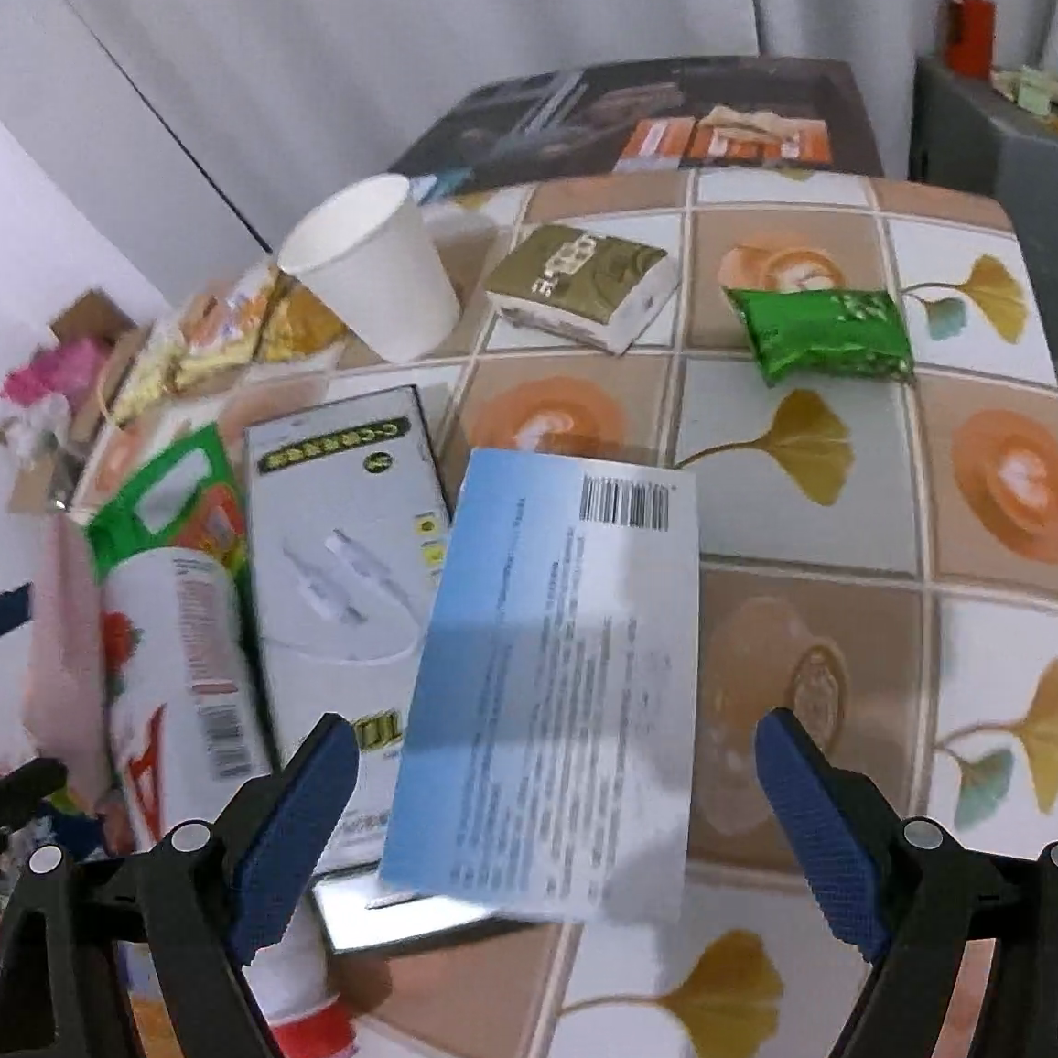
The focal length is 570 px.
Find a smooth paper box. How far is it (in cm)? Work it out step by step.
Position in the image: (553, 686)
Edges: (419, 671), (694, 708)
Span in the image = √((694 - 419)² + (708 - 671)²) = 277 px
True span ≈ 7.0 cm
Depth = focal length · true span / span in the image = 570 · 7.0 / 277 = 14.4 cm
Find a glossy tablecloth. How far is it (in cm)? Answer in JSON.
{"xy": [992, 483], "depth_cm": 16.7}
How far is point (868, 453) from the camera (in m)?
0.188
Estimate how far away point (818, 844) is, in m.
0.078
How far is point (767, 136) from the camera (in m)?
0.362
